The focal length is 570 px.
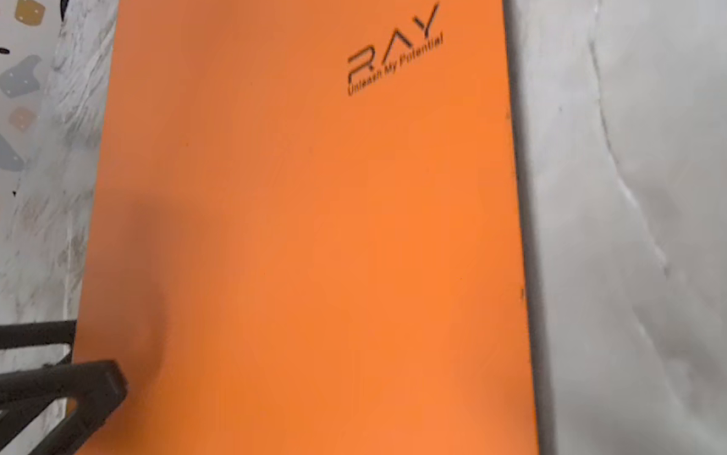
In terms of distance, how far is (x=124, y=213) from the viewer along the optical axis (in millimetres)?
308

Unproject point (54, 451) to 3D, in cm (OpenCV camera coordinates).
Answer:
(-10.2, 7.3, 22.1)

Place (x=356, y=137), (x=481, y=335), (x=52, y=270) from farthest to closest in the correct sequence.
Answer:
1. (x=52, y=270)
2. (x=356, y=137)
3. (x=481, y=335)

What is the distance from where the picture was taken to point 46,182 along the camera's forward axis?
47.4 cm

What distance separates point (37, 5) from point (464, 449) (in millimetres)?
579

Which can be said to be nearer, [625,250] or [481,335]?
[625,250]

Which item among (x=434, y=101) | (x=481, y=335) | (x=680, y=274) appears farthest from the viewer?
(x=434, y=101)

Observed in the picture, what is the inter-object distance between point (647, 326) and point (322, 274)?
0.344 ft

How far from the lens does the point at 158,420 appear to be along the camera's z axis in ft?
0.799

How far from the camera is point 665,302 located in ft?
0.331

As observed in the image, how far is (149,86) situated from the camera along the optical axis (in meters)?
0.319

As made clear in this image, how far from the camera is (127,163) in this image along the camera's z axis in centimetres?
32.0

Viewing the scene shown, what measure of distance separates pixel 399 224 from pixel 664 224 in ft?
0.247

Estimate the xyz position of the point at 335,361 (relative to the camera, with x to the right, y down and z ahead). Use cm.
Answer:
(-0.6, 3.7, 17.1)

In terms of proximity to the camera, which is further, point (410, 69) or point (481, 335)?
point (410, 69)

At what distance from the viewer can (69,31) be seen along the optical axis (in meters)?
0.503

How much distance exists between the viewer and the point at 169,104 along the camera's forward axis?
0.298 meters

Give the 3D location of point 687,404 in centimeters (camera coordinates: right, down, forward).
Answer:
(6.0, 3.1, 9.4)

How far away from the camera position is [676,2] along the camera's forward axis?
0.111 metres

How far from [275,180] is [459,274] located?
9.4 cm

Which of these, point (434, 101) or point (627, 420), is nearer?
point (627, 420)

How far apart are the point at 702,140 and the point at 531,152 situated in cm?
4.1

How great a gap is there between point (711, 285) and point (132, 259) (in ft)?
0.843
